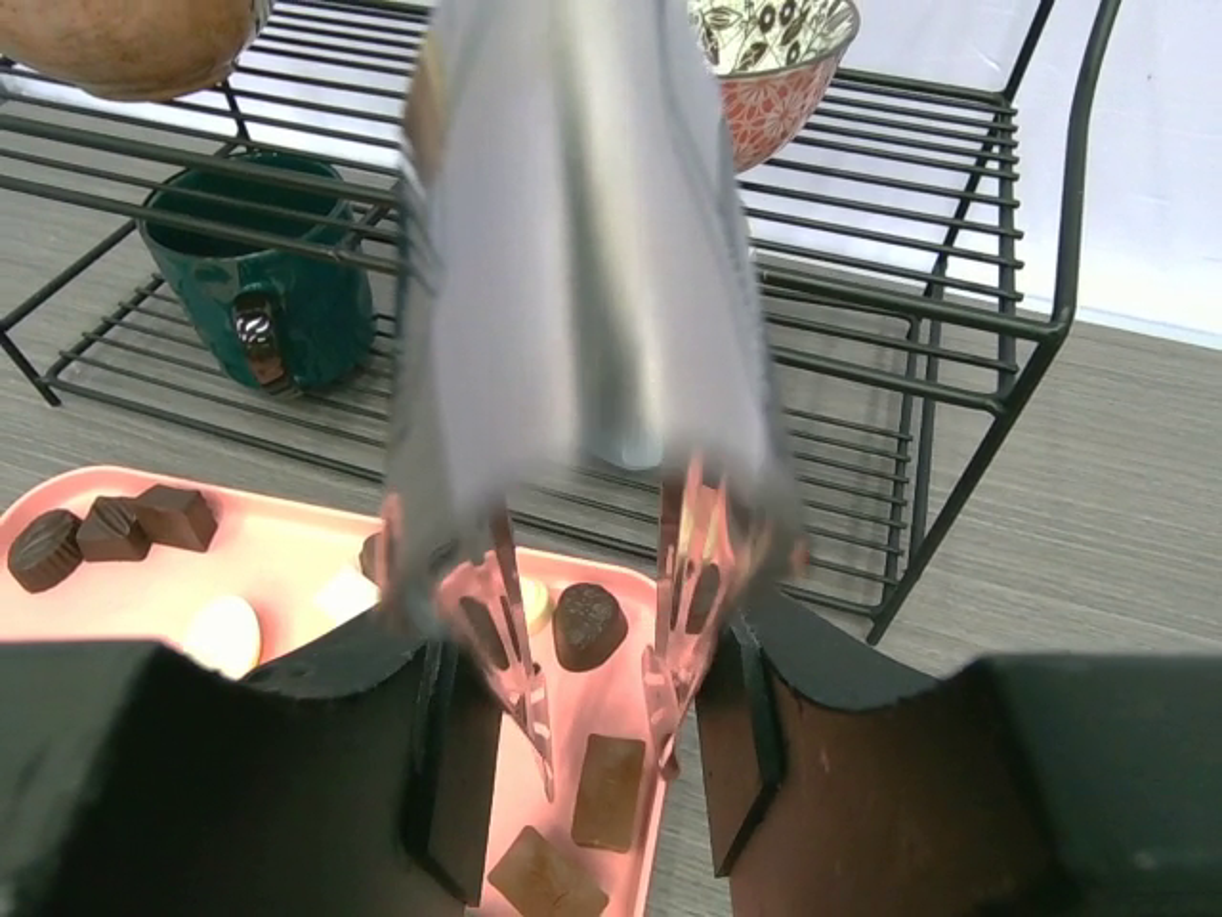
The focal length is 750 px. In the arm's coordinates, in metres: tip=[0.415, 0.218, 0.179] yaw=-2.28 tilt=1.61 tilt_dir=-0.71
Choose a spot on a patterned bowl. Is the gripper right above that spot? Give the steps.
Patterned bowl: pixel (774, 52)
Spot straight below the gripper: (607, 788)
Gap right in the image ≈ 0.058 m
Gap up in the image ≈ 0.193 m
Image right, in the arm's axes = (cos(yaw), sin(yaw)) = (cos(-2.28), sin(-2.28)) = (-0.651, -0.759)
Image up, in the arm's axes = (-sin(yaw), cos(yaw)) = (0.759, -0.651)
Move = gap right × image right + gap up × image up = 0.058 × (-0.651, -0.759) + 0.193 × (0.759, -0.651) = (0.109, -0.170) m
Target = tip + move = (0.415, 0.218) + (0.109, -0.170) = (0.524, 0.048) m
Distance to move = √(0.109² + (-0.170)²) = 0.202 m
Lined up (within 0.02 m)? 0.202 ≥ 0.02, so no
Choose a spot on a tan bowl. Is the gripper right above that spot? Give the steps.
Tan bowl: pixel (121, 48)
Spot straight below the gripper: (607, 788)
Gap right in the image ≈ -0.172 m
Gap up in the image ≈ 0.195 m
Image right, in the arm's axes = (cos(yaw), sin(yaw)) = (cos(-2.28), sin(-2.28)) = (-0.651, -0.759)
Image up, in the arm's axes = (-sin(yaw), cos(yaw)) = (0.759, -0.651)
Move = gap right × image right + gap up × image up = -0.172 × (-0.651, -0.759) + 0.195 × (0.759, -0.651) = (0.260, 0.004) m
Target = tip + move = (0.415, 0.218) + (0.260, 0.004) = (0.675, 0.222) m
Distance to move = √(0.260² + 0.004²) = 0.260 m
Lined up (within 0.02 m)? 0.260 ≥ 0.02, so no
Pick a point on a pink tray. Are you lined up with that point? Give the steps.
Pink tray: pixel (273, 554)
Spot straight below the gripper: (607, 788)
Gap right in the image ≈ -0.147 m
Gap up in the image ≈ 0.099 m
Image right, in the arm's axes = (cos(yaw), sin(yaw)) = (cos(-2.28), sin(-2.28)) = (-0.651, -0.759)
Image up, in the arm's axes = (-sin(yaw), cos(yaw)) = (0.759, -0.651)
Move = gap right × image right + gap up × image up = -0.147 × (-0.651, -0.759) + 0.099 × (0.759, -0.651) = (0.171, 0.047) m
Target = tip + move = (0.415, 0.218) + (0.171, 0.047) = (0.586, 0.265) m
Distance to move = √(0.171² + 0.047²) = 0.177 m
Lined up (within 0.02 m)? 0.177 ≥ 0.02, so no
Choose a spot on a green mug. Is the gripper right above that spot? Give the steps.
Green mug: pixel (281, 319)
Spot straight below the gripper: (607, 788)
Gap right in the image ≈ -0.139 m
Gap up in the image ≈ 0.167 m
Image right, in the arm's axes = (cos(yaw), sin(yaw)) = (cos(-2.28), sin(-2.28)) = (-0.651, -0.759)
Image up, in the arm's axes = (-sin(yaw), cos(yaw)) = (0.759, -0.651)
Move = gap right × image right + gap up × image up = -0.139 × (-0.651, -0.759) + 0.167 × (0.759, -0.651) = (0.217, -0.003) m
Target = tip + move = (0.415, 0.218) + (0.217, -0.003) = (0.632, 0.215) m
Distance to move = √(0.217² + (-0.003)²) = 0.217 m
Lined up (within 0.02 m)? 0.217 ≥ 0.02, so no
